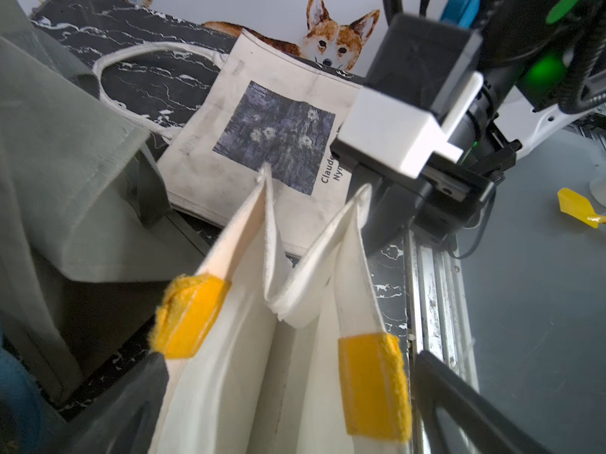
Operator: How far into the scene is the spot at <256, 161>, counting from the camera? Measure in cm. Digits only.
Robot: 39.7
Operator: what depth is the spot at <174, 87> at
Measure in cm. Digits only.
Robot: 42.5
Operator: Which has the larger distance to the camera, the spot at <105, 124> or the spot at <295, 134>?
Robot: spot at <295, 134>
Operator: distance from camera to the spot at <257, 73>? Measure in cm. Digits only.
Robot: 45.9
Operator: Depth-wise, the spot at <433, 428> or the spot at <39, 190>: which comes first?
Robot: spot at <433, 428>
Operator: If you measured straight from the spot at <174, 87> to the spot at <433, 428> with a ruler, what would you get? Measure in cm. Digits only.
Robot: 51.7
